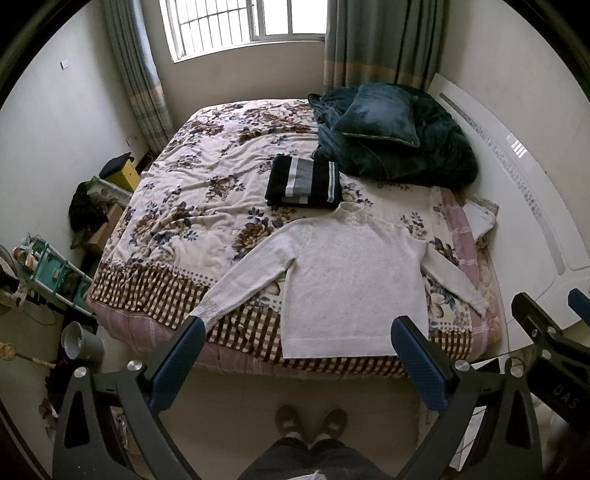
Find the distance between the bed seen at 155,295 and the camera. 67.0 cm.
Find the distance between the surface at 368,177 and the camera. 93.0 cm.
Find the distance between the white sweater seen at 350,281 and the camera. 70.2 cm.
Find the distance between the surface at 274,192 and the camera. 84.1 cm.
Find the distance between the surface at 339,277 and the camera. 71.1 cm.
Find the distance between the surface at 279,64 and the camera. 137.5 cm.
